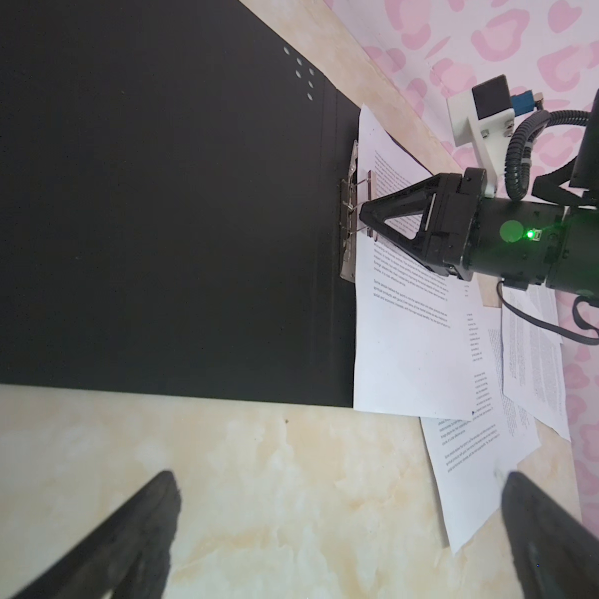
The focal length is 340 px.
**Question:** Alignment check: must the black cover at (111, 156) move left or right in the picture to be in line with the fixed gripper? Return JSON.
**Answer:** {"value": "right"}

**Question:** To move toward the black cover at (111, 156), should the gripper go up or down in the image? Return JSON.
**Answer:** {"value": "up"}

